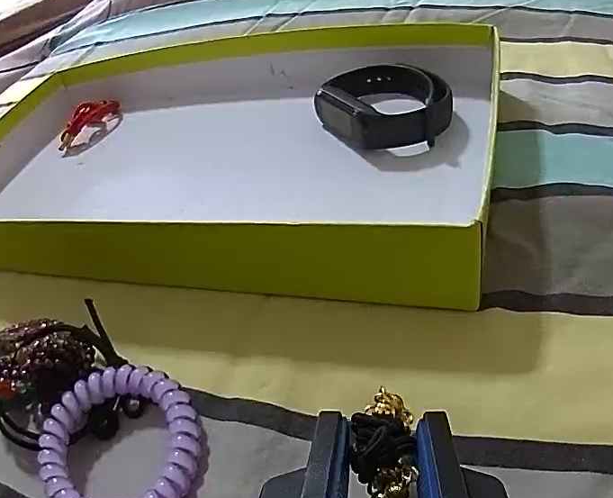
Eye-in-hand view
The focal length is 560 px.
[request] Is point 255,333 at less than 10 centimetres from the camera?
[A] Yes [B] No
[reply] [B]
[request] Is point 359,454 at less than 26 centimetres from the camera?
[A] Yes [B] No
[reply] [A]
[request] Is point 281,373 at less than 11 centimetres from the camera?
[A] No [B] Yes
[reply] [A]
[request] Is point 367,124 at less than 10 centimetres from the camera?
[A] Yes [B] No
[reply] [B]
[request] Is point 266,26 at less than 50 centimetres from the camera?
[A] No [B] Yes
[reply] [B]
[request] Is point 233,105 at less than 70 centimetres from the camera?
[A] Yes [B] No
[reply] [A]
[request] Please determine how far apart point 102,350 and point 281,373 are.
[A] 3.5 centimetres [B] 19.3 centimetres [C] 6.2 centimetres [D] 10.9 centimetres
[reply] [C]
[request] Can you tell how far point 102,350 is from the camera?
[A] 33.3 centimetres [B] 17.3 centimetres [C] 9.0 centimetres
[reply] [B]
